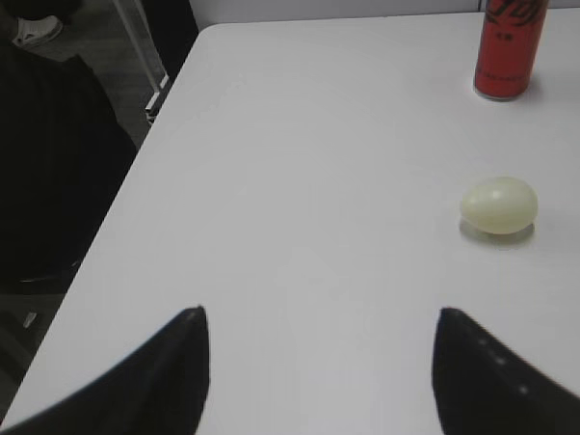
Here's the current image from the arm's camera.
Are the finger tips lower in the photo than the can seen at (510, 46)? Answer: yes
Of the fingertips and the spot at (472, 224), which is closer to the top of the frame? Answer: the spot at (472, 224)
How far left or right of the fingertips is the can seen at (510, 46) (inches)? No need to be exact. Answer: 7 right
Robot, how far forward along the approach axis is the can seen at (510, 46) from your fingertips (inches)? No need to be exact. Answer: 15
